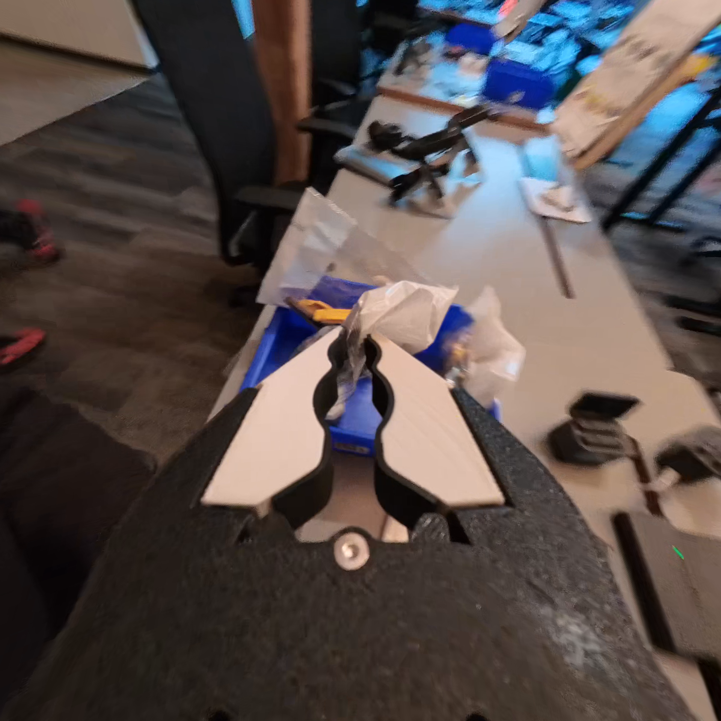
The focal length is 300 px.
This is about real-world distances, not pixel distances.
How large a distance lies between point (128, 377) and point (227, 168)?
2.808 ft

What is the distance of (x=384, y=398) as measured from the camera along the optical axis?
102 millimetres

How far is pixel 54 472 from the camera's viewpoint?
0.981 feet

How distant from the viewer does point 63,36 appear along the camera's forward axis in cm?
269.3

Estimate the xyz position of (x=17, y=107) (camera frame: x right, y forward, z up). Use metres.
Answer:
(-2.478, 2.185, 1.830)

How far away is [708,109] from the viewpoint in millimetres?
867

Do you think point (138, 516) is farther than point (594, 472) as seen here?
No

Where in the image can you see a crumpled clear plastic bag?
[401, 312]

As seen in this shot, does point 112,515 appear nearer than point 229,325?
Yes

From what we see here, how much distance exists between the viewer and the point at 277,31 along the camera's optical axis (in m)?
1.14

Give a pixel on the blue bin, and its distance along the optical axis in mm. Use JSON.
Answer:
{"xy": [273, 347], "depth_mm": 417}

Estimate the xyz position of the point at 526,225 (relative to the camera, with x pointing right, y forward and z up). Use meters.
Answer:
(0.451, 0.821, 0.367)

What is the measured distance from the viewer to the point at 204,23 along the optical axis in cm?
73.6

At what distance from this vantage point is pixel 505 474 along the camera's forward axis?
0.229 feet

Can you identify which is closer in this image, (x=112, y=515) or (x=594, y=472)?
(x=112, y=515)

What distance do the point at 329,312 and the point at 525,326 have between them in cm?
39.7

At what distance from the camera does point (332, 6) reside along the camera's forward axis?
1488 millimetres

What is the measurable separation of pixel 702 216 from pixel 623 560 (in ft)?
12.54

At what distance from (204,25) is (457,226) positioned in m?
0.78
